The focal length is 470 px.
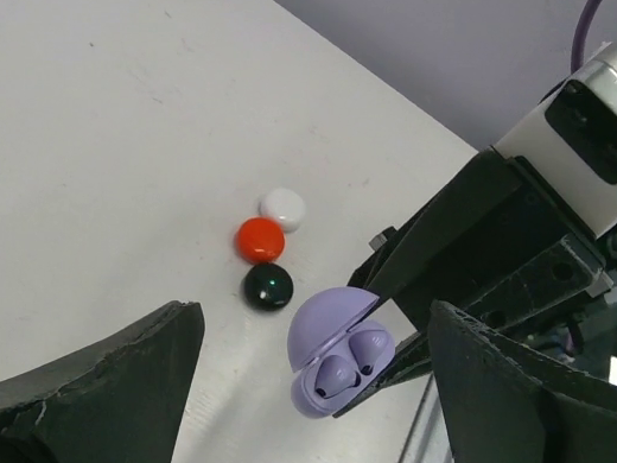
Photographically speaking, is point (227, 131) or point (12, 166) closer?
point (12, 166)

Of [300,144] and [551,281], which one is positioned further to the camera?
[300,144]

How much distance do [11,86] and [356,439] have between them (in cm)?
47.8

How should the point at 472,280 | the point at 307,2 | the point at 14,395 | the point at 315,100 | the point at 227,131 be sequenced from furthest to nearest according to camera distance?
the point at 307,2
the point at 315,100
the point at 227,131
the point at 472,280
the point at 14,395

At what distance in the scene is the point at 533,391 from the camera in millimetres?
77

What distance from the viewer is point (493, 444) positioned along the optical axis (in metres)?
0.09

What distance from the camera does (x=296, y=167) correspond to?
0.55 metres

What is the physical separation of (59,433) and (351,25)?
0.75m

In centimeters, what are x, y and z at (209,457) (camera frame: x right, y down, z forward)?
(-7.9, 18.1, 36.1)

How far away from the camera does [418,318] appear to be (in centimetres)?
24.9

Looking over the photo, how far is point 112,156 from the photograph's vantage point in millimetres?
468

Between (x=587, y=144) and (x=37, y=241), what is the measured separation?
40.7cm

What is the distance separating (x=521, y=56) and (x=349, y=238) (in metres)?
0.37

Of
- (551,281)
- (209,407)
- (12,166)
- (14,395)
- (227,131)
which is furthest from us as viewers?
(227,131)

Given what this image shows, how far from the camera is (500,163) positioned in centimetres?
19.2

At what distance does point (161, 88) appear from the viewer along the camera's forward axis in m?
0.54

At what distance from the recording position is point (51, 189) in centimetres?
42.6

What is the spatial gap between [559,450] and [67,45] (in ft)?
1.94

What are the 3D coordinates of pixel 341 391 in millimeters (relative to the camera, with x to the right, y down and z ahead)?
(12, 60, 173)

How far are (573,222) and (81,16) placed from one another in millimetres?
571

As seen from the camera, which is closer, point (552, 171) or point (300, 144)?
point (552, 171)

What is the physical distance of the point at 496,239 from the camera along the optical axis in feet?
0.69

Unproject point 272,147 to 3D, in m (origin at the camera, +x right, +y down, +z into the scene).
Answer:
(-0.043, -0.098, 0.557)
